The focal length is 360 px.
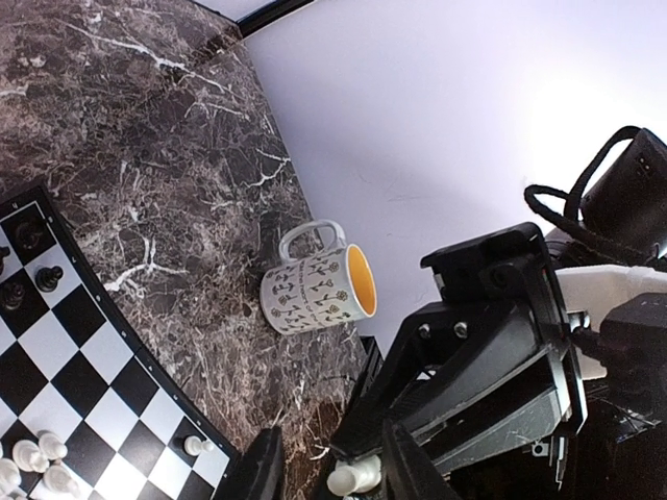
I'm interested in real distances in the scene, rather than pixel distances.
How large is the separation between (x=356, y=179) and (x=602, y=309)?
1.976 feet

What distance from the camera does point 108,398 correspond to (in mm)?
194

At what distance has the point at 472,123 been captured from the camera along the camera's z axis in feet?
1.95

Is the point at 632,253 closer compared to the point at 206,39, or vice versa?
the point at 632,253

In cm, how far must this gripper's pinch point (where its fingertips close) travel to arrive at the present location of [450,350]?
6.9

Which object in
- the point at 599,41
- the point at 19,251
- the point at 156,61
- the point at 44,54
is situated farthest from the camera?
the point at 599,41

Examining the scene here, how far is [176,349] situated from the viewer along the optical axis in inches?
11.18

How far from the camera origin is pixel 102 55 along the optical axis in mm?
272

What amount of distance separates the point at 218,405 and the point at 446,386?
0.867 feet

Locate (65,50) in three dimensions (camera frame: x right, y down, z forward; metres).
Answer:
(-0.234, -0.182, 0.228)

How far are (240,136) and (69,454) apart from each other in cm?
44.3

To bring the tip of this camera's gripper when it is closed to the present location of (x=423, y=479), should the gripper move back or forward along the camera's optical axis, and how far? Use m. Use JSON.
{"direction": "back", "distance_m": 0.029}

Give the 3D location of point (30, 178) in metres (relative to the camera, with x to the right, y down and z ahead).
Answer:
(-0.209, -0.052, 0.191)

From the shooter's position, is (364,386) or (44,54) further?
(364,386)

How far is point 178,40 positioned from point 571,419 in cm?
55.1

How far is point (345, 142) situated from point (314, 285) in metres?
0.38

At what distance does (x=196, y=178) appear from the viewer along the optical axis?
37.6 centimetres

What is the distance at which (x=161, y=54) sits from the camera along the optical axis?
1.180 ft

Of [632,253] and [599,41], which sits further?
[599,41]

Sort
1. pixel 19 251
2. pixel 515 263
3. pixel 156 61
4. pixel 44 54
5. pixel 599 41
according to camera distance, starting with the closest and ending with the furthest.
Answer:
pixel 515 263 < pixel 19 251 < pixel 44 54 < pixel 156 61 < pixel 599 41

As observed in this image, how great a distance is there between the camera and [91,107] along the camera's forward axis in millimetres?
254

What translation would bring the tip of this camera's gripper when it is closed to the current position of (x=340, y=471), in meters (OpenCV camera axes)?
(0.002, 0.014, 0.004)

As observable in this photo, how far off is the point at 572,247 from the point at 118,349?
29.3 centimetres

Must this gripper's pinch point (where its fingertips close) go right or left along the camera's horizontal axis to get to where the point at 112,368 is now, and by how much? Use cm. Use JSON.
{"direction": "left", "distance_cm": 14.6}

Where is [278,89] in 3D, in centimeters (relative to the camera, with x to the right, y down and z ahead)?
(-9.4, -33.4, 68.2)

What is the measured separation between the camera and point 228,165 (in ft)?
1.45

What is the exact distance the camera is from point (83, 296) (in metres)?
0.20
